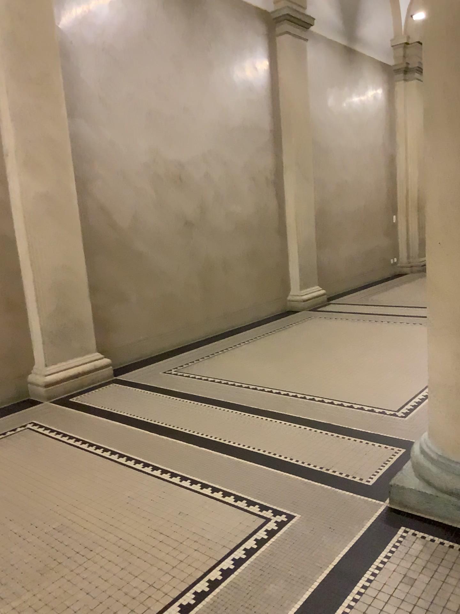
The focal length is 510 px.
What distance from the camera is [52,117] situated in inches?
175

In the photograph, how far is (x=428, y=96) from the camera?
7.19 feet

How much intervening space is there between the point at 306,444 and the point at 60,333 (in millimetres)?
2539

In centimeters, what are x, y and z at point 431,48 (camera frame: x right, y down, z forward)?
(86, -107, 217)

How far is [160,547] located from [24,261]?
2.95 meters

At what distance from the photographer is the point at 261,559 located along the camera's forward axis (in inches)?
84.2

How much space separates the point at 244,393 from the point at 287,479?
1.48 m

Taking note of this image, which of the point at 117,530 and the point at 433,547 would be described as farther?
the point at 117,530

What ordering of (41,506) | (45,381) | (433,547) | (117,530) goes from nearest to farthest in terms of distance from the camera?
(433,547)
(117,530)
(41,506)
(45,381)

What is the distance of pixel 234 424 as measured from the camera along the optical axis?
3625 mm

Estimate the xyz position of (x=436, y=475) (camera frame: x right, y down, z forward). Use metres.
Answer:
(0.97, 0.81, 2.38)

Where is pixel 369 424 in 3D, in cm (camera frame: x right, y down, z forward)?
(93, 83, 340)

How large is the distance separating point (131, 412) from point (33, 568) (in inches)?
71.6

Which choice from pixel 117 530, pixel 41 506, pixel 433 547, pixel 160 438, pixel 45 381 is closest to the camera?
pixel 433 547

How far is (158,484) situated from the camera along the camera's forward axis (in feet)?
9.31

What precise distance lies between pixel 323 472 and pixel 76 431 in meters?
1.85

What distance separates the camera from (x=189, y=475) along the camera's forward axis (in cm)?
293

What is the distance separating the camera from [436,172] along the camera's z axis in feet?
7.27

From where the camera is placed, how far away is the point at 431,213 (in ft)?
7.40

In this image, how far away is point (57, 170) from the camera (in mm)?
4496

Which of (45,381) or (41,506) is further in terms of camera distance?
(45,381)

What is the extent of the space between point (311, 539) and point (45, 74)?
4164 millimetres
